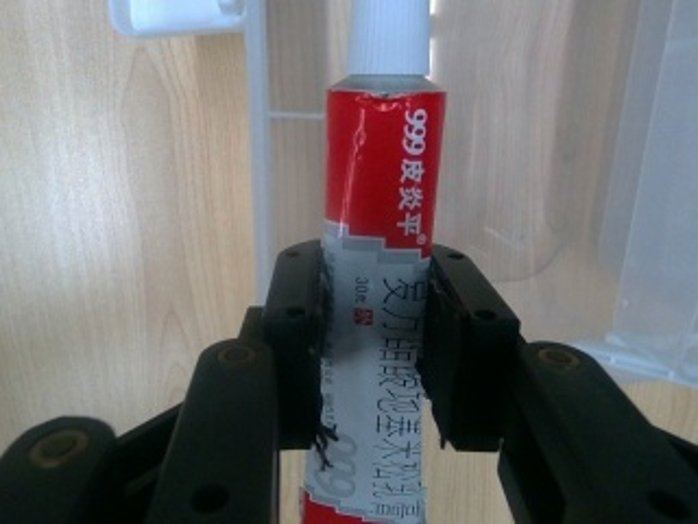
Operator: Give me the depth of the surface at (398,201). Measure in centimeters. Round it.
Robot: 9
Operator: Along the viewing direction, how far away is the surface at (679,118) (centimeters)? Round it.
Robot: 28
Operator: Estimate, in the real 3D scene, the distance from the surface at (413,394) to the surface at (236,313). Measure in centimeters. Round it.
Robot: 18
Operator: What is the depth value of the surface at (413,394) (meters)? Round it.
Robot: 0.10
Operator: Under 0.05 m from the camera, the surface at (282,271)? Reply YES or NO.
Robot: NO
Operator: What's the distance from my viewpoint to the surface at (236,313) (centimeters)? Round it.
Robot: 25
